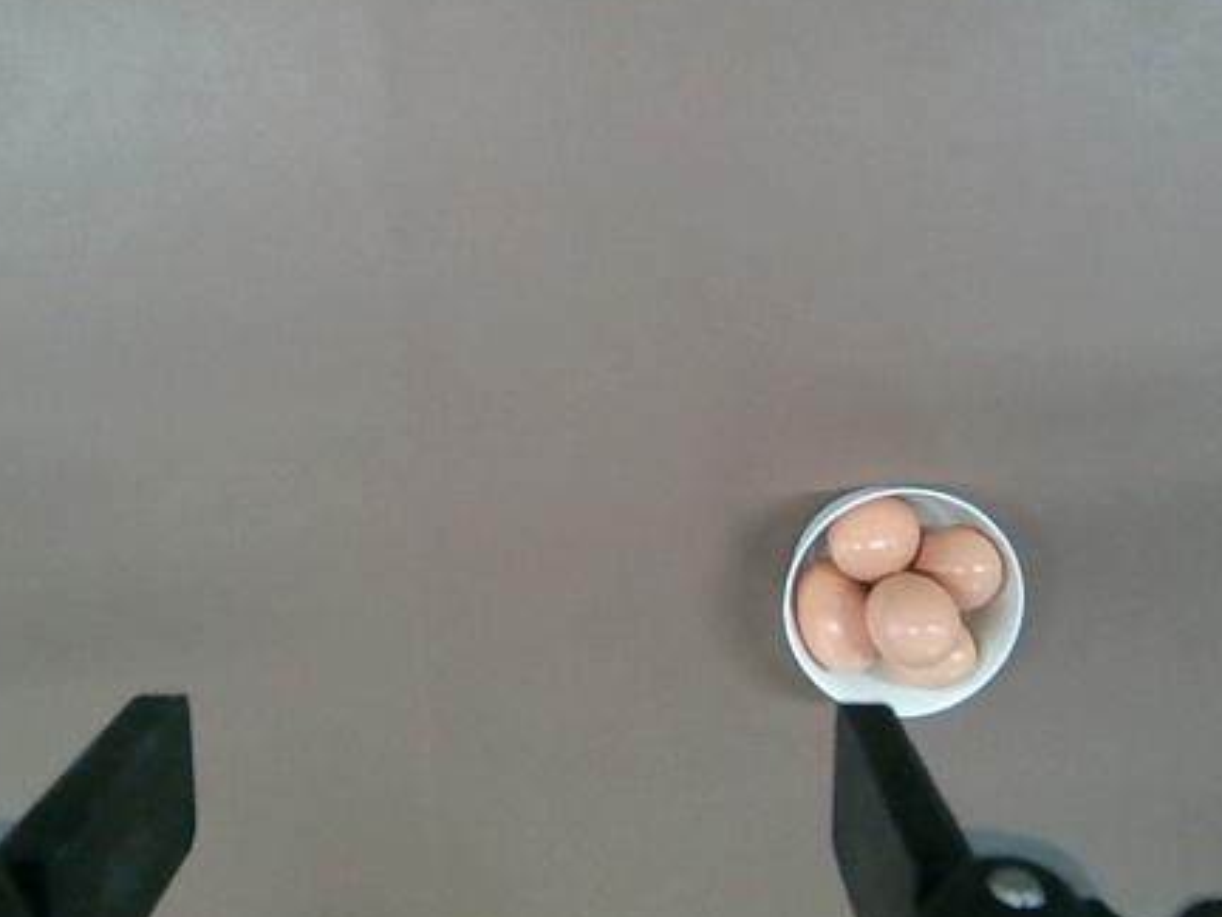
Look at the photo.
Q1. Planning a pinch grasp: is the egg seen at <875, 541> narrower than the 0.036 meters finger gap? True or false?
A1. False.

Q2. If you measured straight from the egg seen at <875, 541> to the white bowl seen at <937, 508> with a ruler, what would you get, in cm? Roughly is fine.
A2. 5 centimeters.

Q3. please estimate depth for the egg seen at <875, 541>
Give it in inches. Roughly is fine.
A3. 21 inches.

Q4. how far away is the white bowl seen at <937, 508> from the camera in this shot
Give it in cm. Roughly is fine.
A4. 55 centimeters.

